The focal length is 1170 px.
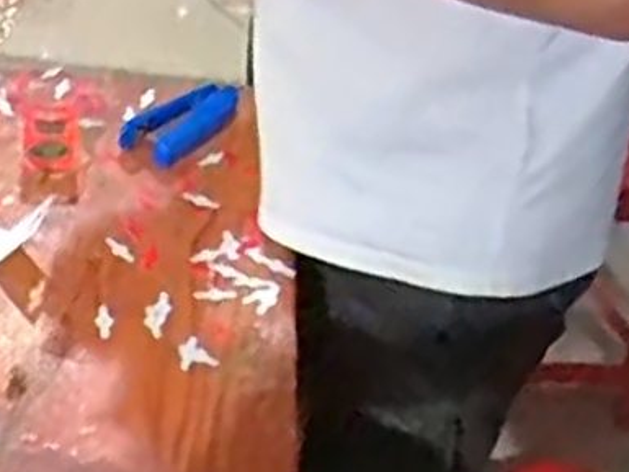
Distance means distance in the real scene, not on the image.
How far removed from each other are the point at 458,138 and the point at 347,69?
8.9 cm

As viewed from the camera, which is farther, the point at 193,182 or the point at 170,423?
the point at 193,182

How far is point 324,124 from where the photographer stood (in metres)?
0.843

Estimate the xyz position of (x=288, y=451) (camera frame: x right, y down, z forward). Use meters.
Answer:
(-0.018, 0.136, 0.762)

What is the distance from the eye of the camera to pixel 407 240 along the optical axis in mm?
853

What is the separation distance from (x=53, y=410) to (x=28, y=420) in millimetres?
17

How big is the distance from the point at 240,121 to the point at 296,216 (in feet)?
0.496

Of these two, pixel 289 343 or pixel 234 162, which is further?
pixel 234 162

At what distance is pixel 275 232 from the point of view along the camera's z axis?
889 millimetres

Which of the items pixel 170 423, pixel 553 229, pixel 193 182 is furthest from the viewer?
pixel 193 182

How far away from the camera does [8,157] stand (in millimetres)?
927

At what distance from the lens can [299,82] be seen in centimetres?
83.5

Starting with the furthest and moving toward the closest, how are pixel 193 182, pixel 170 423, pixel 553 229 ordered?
pixel 193 182 > pixel 553 229 > pixel 170 423

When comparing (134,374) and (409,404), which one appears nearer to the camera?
(134,374)

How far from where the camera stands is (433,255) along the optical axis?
0.846 metres

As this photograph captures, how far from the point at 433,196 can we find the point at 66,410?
29.1 cm

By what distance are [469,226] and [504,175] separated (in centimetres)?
4.8

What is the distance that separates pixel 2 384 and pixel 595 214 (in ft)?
1.396

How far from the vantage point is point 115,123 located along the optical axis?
996mm

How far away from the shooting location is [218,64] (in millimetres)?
1115

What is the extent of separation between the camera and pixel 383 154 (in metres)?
0.835

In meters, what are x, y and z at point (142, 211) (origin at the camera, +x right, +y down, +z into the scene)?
(-0.135, -0.019, 0.913)

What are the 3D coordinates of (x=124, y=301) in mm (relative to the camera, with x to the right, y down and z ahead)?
(-135, 47, 834)
